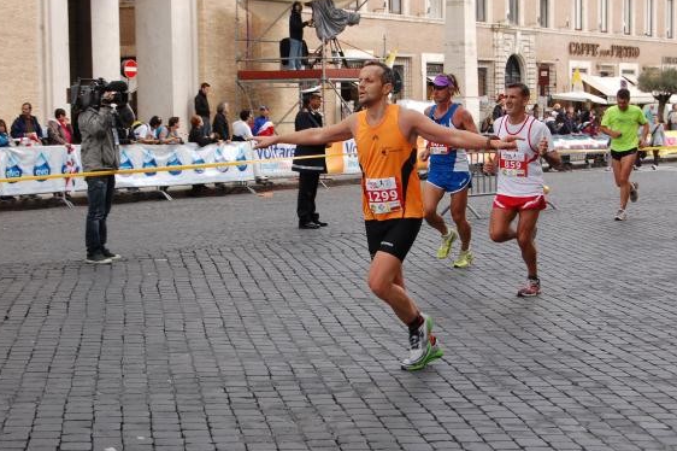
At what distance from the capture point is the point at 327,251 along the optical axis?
588 inches

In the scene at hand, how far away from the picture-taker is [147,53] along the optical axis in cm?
3441

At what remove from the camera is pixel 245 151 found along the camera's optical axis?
88.4 ft

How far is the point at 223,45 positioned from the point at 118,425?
2972cm

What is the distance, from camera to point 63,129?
2492cm

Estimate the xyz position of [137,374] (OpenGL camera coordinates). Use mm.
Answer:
(-1183, -877, -8230)

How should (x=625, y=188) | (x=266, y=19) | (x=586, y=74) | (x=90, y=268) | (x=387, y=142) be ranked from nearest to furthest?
(x=387, y=142) → (x=90, y=268) → (x=625, y=188) → (x=266, y=19) → (x=586, y=74)

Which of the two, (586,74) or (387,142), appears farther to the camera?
(586,74)

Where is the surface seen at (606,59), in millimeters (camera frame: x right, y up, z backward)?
(11046, 6826, -57464)

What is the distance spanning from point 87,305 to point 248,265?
282 cm

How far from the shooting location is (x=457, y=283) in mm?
12220

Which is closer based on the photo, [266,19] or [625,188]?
[625,188]

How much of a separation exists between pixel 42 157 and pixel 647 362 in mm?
16094

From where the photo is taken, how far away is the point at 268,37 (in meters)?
37.5

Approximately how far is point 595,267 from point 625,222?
5041 millimetres

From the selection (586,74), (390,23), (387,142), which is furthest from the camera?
(586,74)

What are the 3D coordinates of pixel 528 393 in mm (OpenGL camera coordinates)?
(1033, -915, -7590)

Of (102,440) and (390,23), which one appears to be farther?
(390,23)

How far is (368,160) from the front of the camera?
8.54 m

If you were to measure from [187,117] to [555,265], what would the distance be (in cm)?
2217

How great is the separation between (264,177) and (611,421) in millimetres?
20570

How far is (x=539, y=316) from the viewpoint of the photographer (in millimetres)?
10350

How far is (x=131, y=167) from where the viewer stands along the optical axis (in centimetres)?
2418
